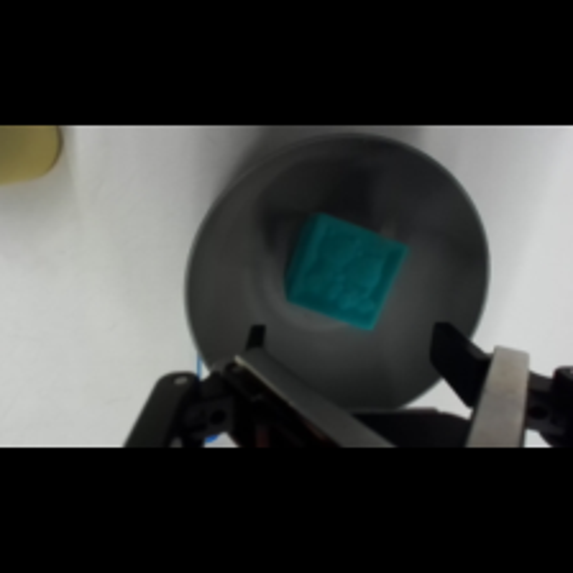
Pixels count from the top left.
I'm trying to figure out if the cube at 344,269 or pixel 384,338 is closer to the camera. Which? Reply in plain English.
Answer:
In this photo, of the cube at 344,269 and pixel 384,338, the one closer to the camera is the cube at 344,269.
I'm trying to figure out if pixel 272,213 or pixel 223,402 is closer to the camera. Which? Reply in plain English.
Answer:
In this photo, of pixel 272,213 and pixel 223,402, the one closer to the camera is pixel 223,402.
I'm trying to figure out if pixel 367,236 or the bowl at 231,274 is closer to the camera. Which? Reply in plain English.
Answer:
In this photo, of pixel 367,236 and the bowl at 231,274, the one closer to the camera is pixel 367,236.
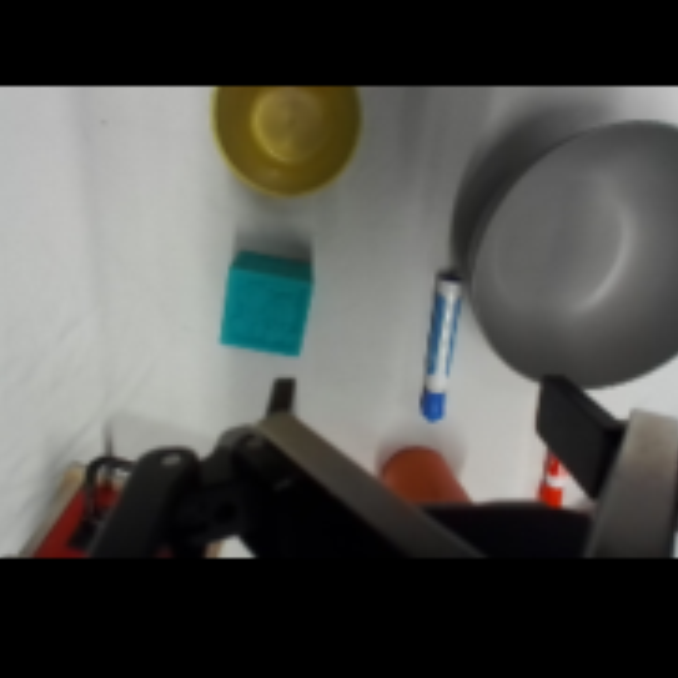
I'm trying to figure out if pixel 466,466 or pixel 320,219 is closer to the camera. Which? Reply in plain English.
Answer:
In this photo, of pixel 466,466 and pixel 320,219, the one closer to the camera is pixel 320,219.
I'm trying to figure out if pixel 264,327 or the thin blue stick at 440,350 is closer to the camera. Which? Reply in plain English.
Answer:
In this photo, of pixel 264,327 and the thin blue stick at 440,350, the one closer to the camera is pixel 264,327.
